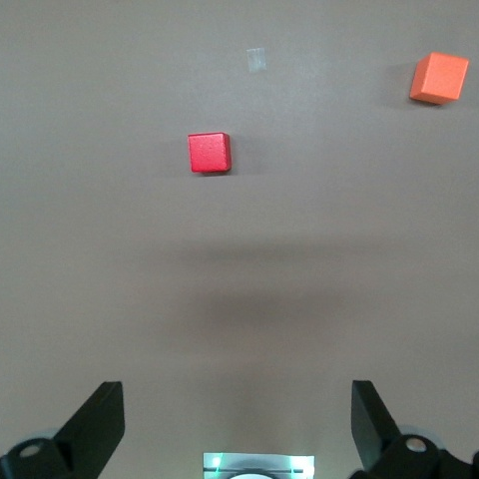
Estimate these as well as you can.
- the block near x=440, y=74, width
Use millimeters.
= 60
